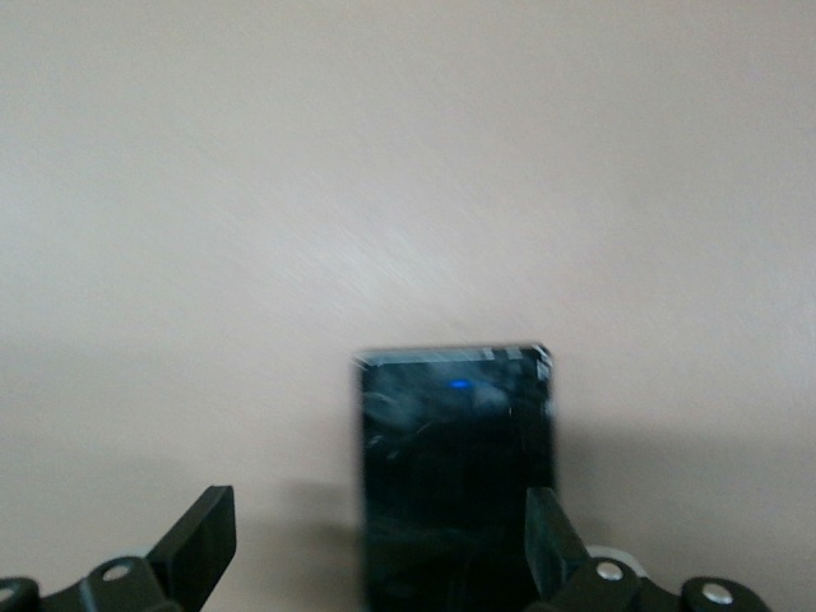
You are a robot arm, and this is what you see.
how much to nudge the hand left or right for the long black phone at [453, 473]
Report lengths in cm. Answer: Right: 2.6 cm.
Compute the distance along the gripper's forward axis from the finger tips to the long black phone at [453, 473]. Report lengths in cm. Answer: About 2.2 cm.
